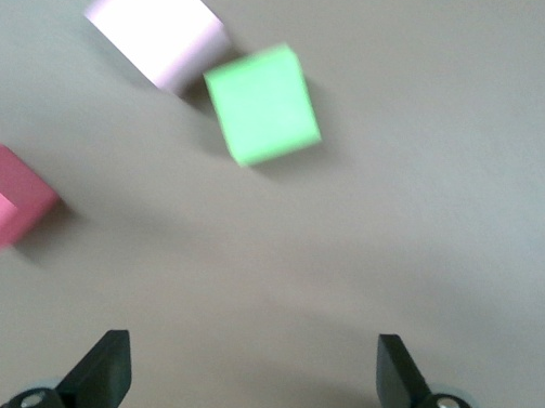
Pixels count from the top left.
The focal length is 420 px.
Q: Work out how far the green block located at column 262, row 106 is from the camera's viewpoint. Tell me briefly.
A: 0.272 metres or so.
Q: Report the depth value at the spot at column 205, row 186. Answer in a sentence.
A: The spot at column 205, row 186 sits about 0.341 metres away.
Q: How far do you reckon the spot at column 184, row 291 is from the green block located at column 262, row 106? Tell me briefly.
A: Around 0.172 metres.
Q: Tell me the distance from the viewpoint to the spot at column 198, row 290. Tell me briefly.
A: Somewhere near 0.353 metres.
Q: Can you tell if the spot at column 21, row 24 is closer to the camera than the spot at column 284, row 71? Return a boolean.
A: False
Q: Measure how far the spot at column 21, row 24 and the spot at column 275, row 299 are from each other. Tell me briefly.
A: Close to 0.296 metres.
Q: How much distance separates the camera from the spot at column 275, row 299? Tell me briefly.
A: 0.354 metres.
